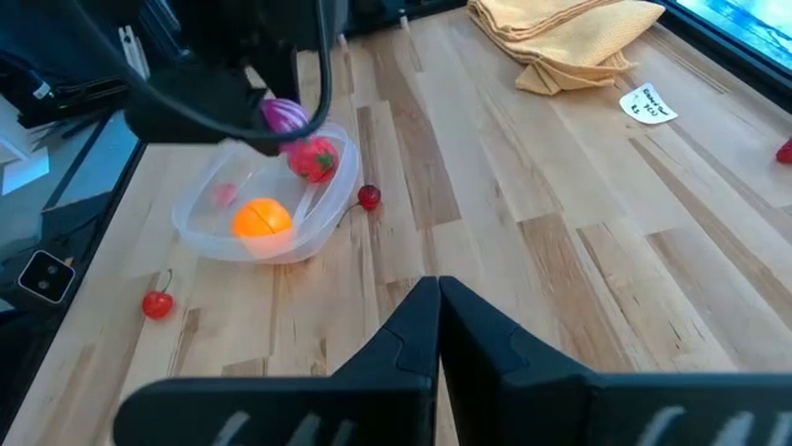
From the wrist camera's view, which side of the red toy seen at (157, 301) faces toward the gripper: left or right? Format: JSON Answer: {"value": "right"}
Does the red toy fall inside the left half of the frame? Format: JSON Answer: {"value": "yes"}
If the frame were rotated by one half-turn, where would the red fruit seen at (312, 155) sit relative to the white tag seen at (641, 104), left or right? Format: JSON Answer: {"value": "right"}
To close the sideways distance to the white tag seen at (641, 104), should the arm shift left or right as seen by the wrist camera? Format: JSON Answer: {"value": "right"}
